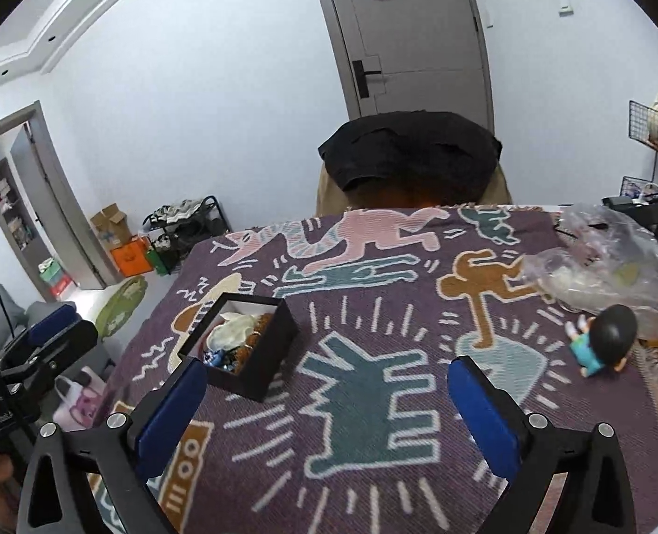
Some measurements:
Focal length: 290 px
Depth of the spot at pixel (259, 285) from the viewer, in cm?
=> 48
Depth estimate for the bench at pixel (414, 492), please. (in cm)
=> 18
Depth of the spot at pixel (138, 351) from the viewer, in cm?
=> 39
Distance of the spot at pixel (428, 301) from the lens, in cm?
=> 37
Find the depth of the spot at pixel (437, 444). (in cm)
=> 21
